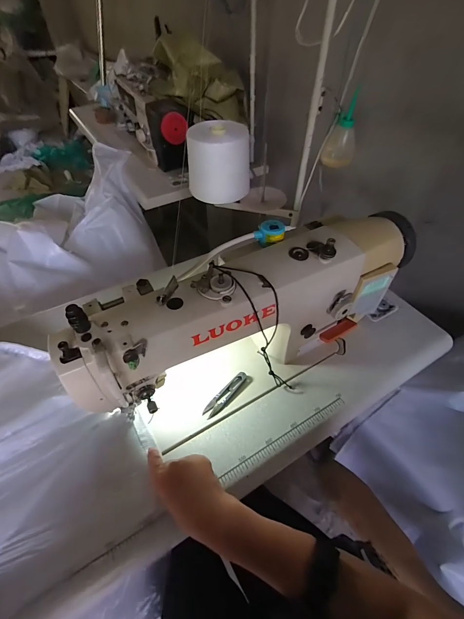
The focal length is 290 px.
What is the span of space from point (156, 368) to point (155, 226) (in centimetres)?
184.2

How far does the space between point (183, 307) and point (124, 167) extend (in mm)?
1089

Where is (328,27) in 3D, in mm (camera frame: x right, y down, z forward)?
(173, -506, 519)

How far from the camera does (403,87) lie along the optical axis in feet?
2.267

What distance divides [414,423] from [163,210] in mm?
1817

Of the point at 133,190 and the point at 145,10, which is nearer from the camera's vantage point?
the point at 133,190

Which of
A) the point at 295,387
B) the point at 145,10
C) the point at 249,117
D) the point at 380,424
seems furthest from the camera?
the point at 145,10

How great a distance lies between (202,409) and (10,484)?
281mm

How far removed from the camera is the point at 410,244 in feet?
1.699

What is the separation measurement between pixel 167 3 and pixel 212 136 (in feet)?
6.060

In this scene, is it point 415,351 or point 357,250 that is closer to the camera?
point 357,250

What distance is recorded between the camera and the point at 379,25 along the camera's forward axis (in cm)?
66.0

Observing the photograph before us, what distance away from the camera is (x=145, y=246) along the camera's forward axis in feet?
3.346

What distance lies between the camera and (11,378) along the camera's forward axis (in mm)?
499

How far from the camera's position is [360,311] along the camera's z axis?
0.559 meters

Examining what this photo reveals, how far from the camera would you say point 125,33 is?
1.977 meters

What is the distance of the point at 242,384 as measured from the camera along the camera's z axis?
0.533 meters

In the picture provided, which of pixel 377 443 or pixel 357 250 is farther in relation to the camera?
pixel 377 443

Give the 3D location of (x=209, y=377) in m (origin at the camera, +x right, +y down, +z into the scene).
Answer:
(-0.042, 0.129, 0.546)

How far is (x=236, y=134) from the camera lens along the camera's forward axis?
0.713 m

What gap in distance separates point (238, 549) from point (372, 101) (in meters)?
0.975

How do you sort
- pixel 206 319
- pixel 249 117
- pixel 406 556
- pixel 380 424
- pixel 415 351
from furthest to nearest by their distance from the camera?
pixel 249 117, pixel 406 556, pixel 380 424, pixel 415 351, pixel 206 319

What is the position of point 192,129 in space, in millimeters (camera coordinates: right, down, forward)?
(-98, -443, 712)
